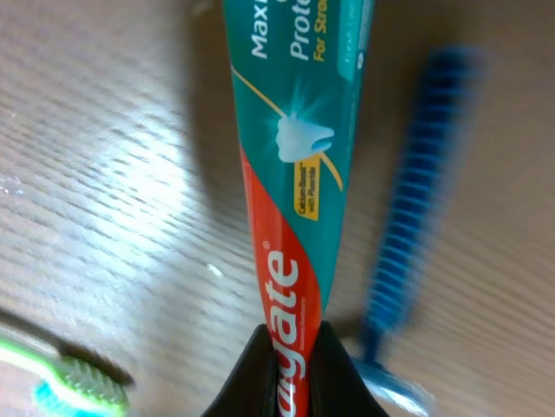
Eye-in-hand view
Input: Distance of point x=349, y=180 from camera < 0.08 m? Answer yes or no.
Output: No
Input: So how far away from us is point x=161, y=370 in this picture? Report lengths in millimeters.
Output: That's 143 mm.
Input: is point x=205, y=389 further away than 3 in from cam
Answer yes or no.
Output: Yes
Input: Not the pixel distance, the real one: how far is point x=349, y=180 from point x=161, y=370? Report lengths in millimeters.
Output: About 101 mm.
